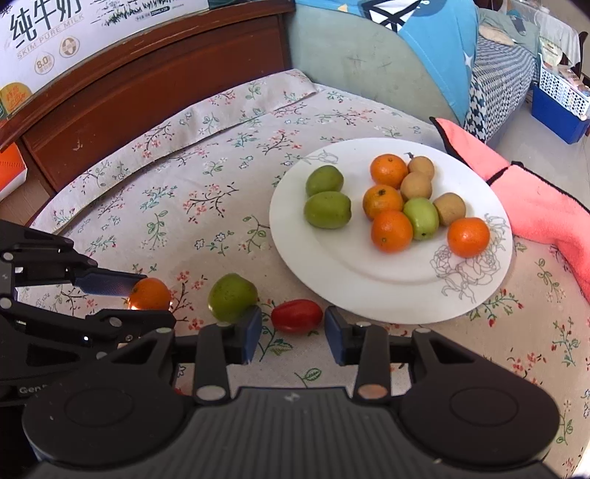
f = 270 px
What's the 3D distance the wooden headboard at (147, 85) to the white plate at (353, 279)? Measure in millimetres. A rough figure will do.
About 352 millimeters.
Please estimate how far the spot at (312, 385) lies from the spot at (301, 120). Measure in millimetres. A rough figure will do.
About 326 millimeters.
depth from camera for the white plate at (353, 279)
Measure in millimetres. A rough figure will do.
About 175 millimeters.
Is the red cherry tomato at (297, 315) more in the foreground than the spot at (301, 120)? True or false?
True.
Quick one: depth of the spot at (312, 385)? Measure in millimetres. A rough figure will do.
About 146 millimeters.
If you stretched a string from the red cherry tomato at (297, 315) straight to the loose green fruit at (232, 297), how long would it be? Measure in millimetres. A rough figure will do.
About 40 millimeters.
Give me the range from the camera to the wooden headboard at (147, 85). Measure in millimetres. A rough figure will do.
About 284 millimeters.
